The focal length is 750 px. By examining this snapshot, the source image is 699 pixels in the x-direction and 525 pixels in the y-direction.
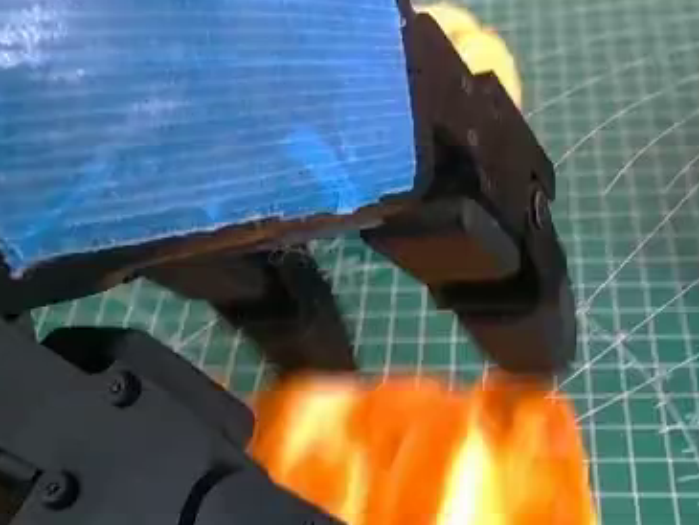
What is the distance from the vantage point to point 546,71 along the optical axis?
29.1 centimetres

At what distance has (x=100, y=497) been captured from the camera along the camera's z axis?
8.0cm

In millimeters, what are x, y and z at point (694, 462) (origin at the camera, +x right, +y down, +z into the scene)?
(88, 51, 182)

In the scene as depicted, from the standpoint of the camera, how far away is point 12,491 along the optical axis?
0.249 feet

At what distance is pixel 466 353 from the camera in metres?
0.215

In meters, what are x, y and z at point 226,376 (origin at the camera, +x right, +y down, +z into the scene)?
(-0.036, 0.034, 0.226)

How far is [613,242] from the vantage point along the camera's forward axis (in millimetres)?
232

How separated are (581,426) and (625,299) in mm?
45

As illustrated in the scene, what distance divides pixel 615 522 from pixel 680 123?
15.0 centimetres

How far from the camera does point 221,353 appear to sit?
0.760 feet

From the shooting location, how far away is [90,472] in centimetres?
8.0

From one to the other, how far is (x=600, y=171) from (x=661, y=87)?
0.050m

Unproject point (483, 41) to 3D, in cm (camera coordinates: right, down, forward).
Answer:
(4.3, -7.0, 24.2)

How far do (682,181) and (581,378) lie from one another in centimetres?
8.5

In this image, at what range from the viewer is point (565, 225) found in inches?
9.46

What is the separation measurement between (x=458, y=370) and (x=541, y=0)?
0.607 feet

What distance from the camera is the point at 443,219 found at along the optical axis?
10.7 cm
